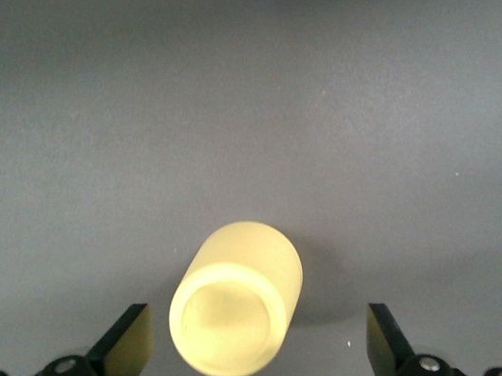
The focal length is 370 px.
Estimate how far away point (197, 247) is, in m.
0.258
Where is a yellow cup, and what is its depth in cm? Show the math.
Location: (233, 302)
Edge pixels: (183, 278), (290, 321)
Span in pixels = sqrt((290 - 183)**2 + (321 - 278)**2) = 115 px
True span ~ 5.6 cm
Distance from the camera = focal length * true span / span in pixels = 370 * 5.6 / 115 = 18.0 cm
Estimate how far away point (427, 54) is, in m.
0.255
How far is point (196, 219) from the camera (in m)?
0.257
